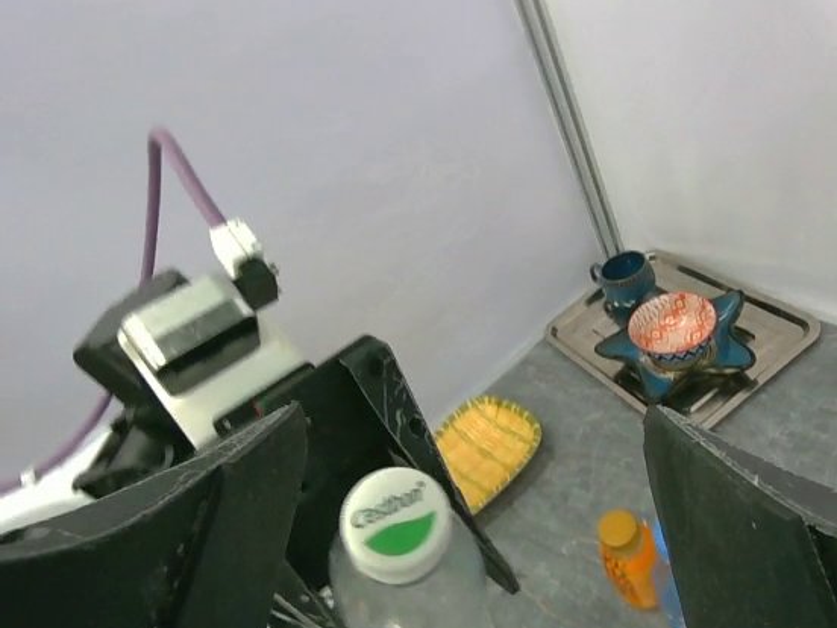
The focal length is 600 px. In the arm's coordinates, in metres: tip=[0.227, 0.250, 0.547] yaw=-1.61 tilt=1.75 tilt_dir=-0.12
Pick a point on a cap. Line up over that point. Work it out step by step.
Cap: at (396, 513)
Going straight down, the gripper lands: below the picture
Gap right in the picture ≈ -0.038 m
Gap up in the picture ≈ 0.002 m
Picture right, in the arm's axes = (cos(yaw), sin(yaw)) = (cos(-1.61), sin(-1.61)) = (-0.039, -0.999)
Picture up, in the arm's axes = (-sin(yaw), cos(yaw)) = (0.999, -0.039)
Move = gap right × picture right + gap up × picture up = -0.038 × (-0.039, -0.999) + 0.002 × (0.999, -0.039) = (0.003, 0.038) m
Goal = tip + move = (0.227, 0.250) + (0.003, 0.038) = (0.230, 0.288) m
Distance to move = √(0.003² + 0.038²) = 0.038 m
Lined up to begin with (within 0.02 m)? 0.038 ≥ 0.02, so no
